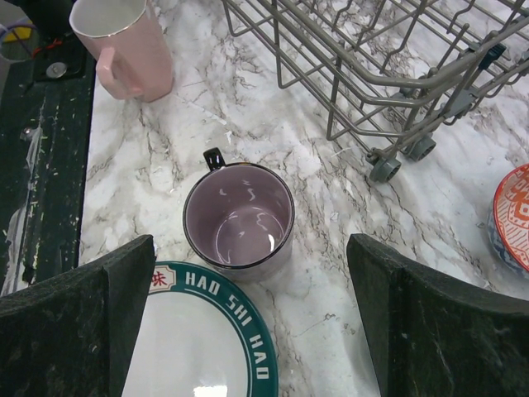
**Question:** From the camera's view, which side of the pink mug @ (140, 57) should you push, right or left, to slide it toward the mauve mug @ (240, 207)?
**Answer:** Left.

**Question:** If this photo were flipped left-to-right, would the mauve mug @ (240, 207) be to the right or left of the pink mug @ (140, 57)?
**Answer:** Left.

